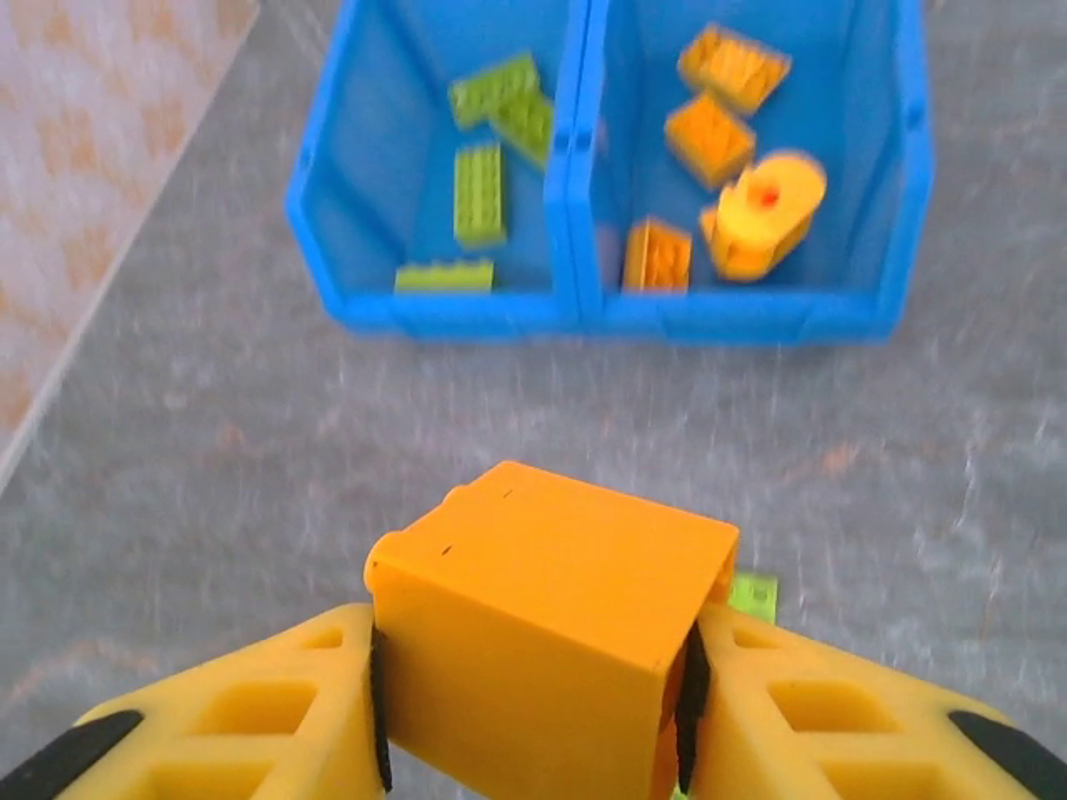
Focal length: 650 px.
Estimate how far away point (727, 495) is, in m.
0.347
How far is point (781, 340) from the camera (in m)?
0.341
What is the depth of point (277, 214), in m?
0.494
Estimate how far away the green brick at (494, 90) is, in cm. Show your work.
Real span ≈ 6.6 cm
Endpoints: (452, 108), (538, 72)
Apparent span = √((538 - 452)² + (108 - 72)²) = 93 px
Depth = focal length · real span / apparent span = 650 · 6.6 / 93 = 46.1 cm
